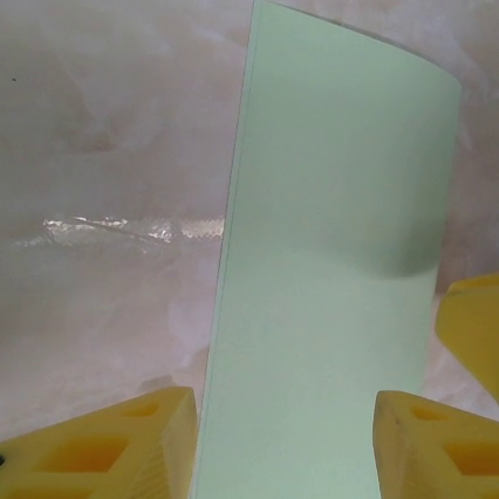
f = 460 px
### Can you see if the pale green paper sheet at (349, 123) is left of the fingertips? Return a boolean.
False

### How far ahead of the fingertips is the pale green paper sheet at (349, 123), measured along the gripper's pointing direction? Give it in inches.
3.7 inches

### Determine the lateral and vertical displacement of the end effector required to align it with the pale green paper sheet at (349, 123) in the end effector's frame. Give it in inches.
Right 0.9 inches, up 1.5 inches

